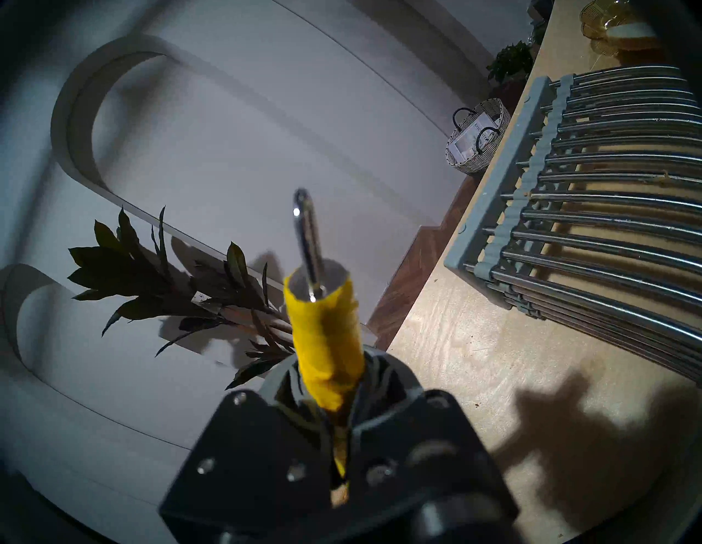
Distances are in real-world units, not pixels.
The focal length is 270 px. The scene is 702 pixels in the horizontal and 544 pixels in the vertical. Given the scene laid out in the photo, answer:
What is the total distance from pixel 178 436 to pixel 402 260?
1894 mm

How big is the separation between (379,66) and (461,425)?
2.00 meters

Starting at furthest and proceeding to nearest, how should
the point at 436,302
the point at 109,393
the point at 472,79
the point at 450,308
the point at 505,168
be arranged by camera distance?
the point at 472,79 > the point at 109,393 > the point at 436,302 > the point at 450,308 > the point at 505,168

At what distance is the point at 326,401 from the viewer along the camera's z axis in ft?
0.27

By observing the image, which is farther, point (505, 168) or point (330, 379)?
point (505, 168)

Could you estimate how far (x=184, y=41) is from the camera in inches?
40.75

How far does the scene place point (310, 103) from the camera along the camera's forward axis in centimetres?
129.2

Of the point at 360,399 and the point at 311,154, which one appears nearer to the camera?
the point at 360,399

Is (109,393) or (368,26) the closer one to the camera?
(109,393)

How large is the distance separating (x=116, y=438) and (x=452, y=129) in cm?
296.2

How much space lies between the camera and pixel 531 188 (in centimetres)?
18.2

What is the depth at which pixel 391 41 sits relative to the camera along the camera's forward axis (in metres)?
1.54

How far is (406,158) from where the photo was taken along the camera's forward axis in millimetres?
1521

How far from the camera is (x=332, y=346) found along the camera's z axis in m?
0.07

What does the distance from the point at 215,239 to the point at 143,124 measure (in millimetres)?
722

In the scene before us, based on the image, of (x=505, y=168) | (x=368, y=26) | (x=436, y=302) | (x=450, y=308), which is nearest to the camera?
(x=505, y=168)

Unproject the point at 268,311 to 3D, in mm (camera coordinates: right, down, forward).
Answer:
(-391, 213, 1352)

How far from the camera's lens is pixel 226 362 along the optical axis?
137.8 centimetres

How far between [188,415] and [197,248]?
1.09m

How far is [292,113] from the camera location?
1.28 metres

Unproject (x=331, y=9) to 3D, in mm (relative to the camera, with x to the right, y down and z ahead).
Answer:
(-85, -1607, 1382)

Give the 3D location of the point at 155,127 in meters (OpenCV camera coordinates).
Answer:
(-0.991, -0.741, 1.225)

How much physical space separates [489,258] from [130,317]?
1.23 m
